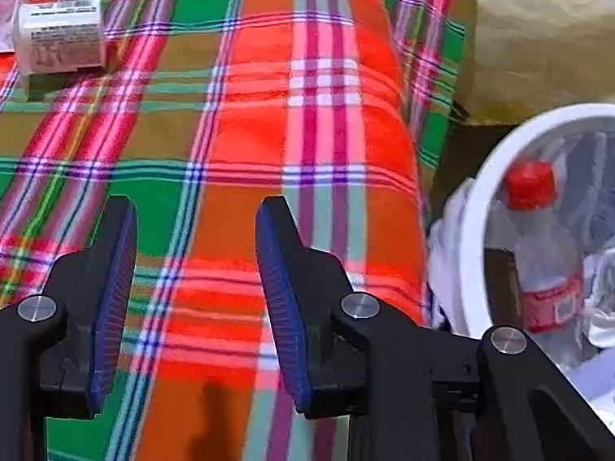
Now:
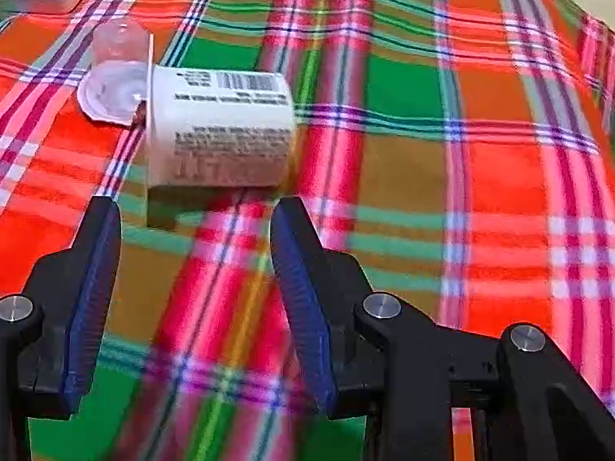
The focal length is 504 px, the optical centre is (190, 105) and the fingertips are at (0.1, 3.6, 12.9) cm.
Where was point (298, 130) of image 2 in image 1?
[124, 40]
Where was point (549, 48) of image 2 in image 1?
out of view
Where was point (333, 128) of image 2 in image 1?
[146, 36]
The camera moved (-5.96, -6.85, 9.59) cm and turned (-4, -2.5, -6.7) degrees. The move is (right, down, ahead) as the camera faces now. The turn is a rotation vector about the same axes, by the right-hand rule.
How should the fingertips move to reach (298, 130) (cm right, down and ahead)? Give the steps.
Same point in image 1: (124, 40)
Lens distortion: small
With the camera's turn undone = (124, 40) rotated by (4, 2.5, 6.7) degrees = (156, -2)
Shift in x = 156 − 298 = -142 px
Pixels from centre = 156 − 190 = -34 px
Depth = (focal length × move right − pixels from centre × move ahead) / shift = (504 × (-5.96) − (-34) × 9.59) / (-142) = (-3003.84 − (-326.06)) / (-142) = -2677.78 / (-142) = 18.9 cm
Right of the camera = (x − centre x) × depth / focal length = (298 − 190) × 18.9 / 504 = 4.0 cm
Down from the camera = (y − centre y) × depth / focal length = (130 − 105) × 18.9 / 504 = 0.9 cm
Offset = (right, down, depth) − fingertips = (4.0, 0.9, 18.9) − (0.1, 3.6, 12.9) = (3.9, -2.7, 6.0) cm
Between the fingers? no
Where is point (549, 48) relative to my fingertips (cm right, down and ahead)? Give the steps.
Same point in image 1: out of view, so can't triangulate
Depth ≈ 19.6 cm
Right of the camera ≈ 17.3 cm
Down from the camera ≈ -2.7 cm
Offset = (right, down, depth) − fingertips = (17.3, -2.7, 19.6) − (0.1, 3.6, 12.9) = (17.2, -6.3, 6.7) cm
Between the fingers? no
